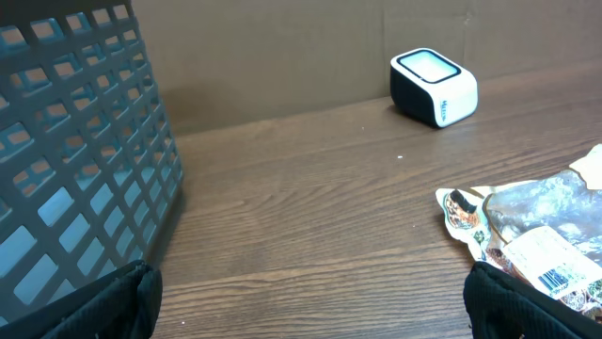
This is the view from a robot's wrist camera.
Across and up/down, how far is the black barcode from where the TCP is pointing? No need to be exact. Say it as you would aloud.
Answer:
Right one hundred seventy-seven millimetres, then down ninety-one millimetres
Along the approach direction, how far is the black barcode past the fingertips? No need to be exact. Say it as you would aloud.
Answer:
Eighty-eight millimetres
